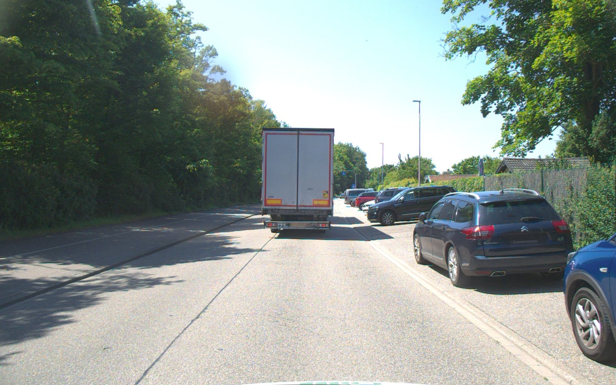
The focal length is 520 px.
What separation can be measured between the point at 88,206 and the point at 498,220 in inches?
739

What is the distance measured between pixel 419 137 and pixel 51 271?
34.5m

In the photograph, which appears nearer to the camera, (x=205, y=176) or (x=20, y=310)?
(x=20, y=310)

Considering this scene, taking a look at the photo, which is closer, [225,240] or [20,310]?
[20,310]

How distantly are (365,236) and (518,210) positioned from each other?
11.9 metres

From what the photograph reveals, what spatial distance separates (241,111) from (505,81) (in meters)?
38.2

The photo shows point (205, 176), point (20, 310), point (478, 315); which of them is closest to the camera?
point (478, 315)

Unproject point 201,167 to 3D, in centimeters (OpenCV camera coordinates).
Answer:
(-845, -157, 3939)

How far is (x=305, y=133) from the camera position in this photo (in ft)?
59.0

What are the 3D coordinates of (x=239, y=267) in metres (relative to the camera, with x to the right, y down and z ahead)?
(-1.55, 1.56, 10.86)

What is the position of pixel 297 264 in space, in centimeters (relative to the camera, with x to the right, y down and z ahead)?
(-35, 156, 1129)

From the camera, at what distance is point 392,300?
7.41 metres

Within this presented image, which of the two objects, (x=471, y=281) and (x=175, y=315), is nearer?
(x=175, y=315)

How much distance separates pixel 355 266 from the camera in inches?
437

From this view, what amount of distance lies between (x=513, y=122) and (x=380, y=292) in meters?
12.8

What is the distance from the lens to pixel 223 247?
50.8 ft

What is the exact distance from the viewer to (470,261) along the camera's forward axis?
26.3ft

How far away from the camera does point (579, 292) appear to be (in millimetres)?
5057

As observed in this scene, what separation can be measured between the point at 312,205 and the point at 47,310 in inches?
441

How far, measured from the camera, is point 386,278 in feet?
31.7

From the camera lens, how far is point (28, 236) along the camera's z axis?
16551 mm

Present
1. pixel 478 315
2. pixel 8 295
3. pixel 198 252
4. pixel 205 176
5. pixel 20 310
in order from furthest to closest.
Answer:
pixel 205 176 > pixel 198 252 > pixel 8 295 > pixel 20 310 > pixel 478 315

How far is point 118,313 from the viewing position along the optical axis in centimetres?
688
